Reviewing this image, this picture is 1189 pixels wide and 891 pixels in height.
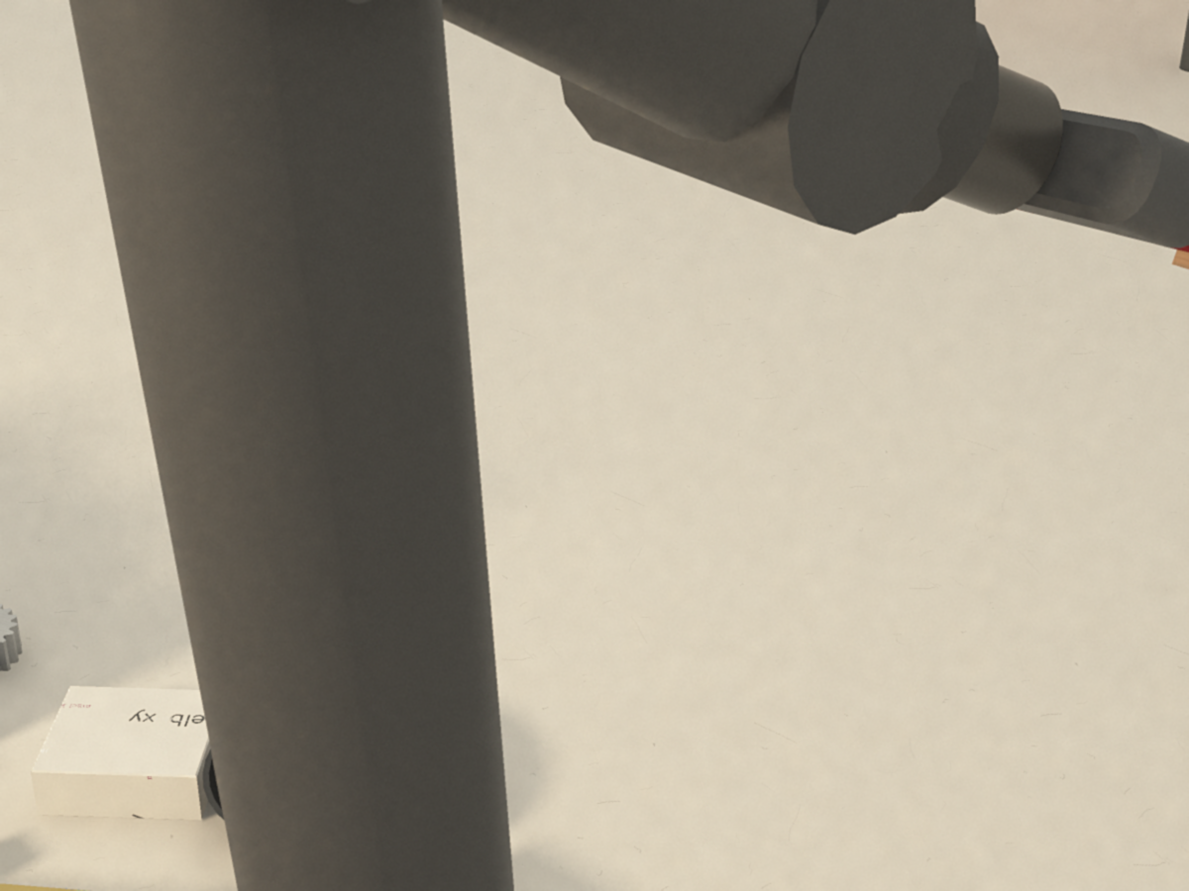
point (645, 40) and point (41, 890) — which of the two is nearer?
point (645, 40)

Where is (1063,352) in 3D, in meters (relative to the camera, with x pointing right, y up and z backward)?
(0.343, 0.068, -1.385)

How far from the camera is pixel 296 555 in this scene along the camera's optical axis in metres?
0.399

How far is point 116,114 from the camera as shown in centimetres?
35.7

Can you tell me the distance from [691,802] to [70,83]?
4.013ft

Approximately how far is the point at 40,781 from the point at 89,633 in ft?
0.517

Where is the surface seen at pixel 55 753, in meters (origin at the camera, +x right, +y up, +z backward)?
(-0.264, -0.151, -0.928)

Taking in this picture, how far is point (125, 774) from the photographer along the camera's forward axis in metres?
0.916

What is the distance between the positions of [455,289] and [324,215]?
4.5 centimetres

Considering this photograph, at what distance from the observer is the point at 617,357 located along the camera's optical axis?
1.370 metres

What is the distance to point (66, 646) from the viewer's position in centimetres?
105.4

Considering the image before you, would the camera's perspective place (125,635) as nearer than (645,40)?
No

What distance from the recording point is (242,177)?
13.90 inches

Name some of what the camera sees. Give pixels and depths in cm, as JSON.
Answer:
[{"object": "box", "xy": [124, 755], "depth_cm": 92.8}]

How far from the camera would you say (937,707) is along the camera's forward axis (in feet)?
3.327

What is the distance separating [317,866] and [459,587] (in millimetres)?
79

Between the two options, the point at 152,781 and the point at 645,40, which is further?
the point at 152,781

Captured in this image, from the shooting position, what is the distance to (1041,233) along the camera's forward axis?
1.578 m
